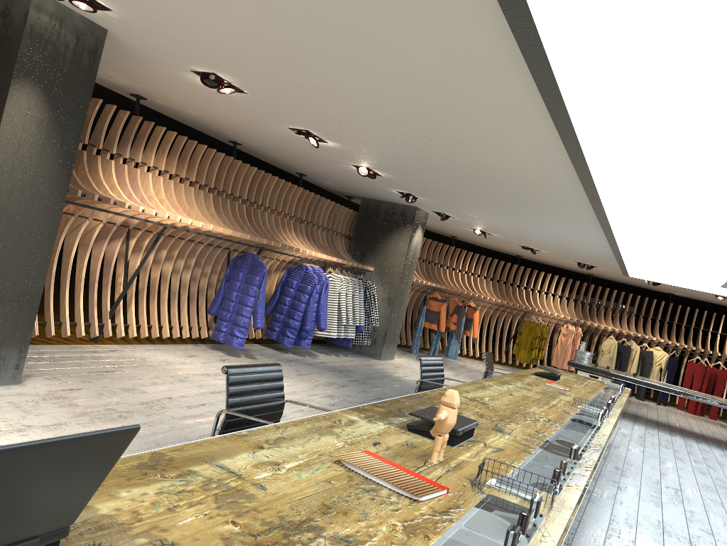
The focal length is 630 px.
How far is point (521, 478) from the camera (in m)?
2.427
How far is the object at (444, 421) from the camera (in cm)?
257.9
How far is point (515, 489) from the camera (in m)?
2.463
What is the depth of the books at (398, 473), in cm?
224.2
